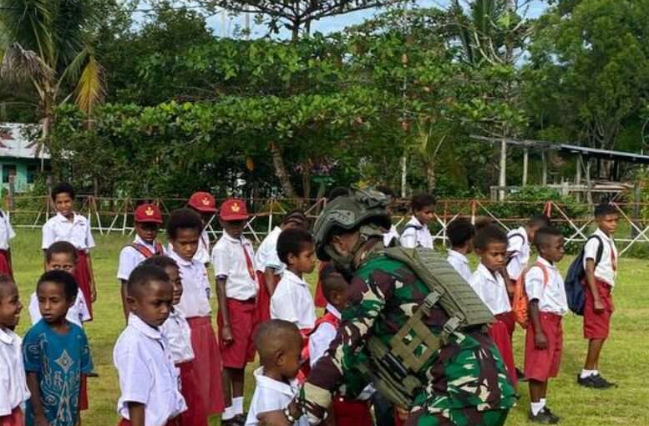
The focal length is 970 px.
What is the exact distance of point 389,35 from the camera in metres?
20.7

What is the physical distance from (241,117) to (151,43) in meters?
6.64

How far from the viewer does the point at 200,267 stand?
634cm

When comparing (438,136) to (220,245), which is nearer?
(220,245)

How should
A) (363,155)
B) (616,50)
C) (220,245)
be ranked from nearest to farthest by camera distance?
(220,245)
(363,155)
(616,50)

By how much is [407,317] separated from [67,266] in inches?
111

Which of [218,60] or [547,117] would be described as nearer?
[218,60]

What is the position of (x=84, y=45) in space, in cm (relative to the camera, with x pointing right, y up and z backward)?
(-594, 414, -2377)

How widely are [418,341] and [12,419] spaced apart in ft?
6.09

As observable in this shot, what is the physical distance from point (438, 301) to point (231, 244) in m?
3.50

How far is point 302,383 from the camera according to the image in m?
3.80

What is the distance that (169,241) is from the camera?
19.6 ft

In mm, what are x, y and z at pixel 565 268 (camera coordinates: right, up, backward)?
(4864, -1162, -20511)

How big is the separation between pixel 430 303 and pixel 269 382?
2.50 ft

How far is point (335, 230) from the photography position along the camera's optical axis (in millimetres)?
4051

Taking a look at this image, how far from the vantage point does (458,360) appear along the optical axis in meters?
3.55

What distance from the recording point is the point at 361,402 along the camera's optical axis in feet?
14.5

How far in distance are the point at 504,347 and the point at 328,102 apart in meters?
13.3

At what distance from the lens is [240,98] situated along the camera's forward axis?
2083cm

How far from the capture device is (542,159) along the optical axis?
38.3 m

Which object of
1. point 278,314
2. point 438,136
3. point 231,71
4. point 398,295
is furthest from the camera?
point 438,136

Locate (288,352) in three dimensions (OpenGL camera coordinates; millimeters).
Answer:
(-145, -552, -3807)

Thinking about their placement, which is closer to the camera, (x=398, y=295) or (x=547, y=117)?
(x=398, y=295)
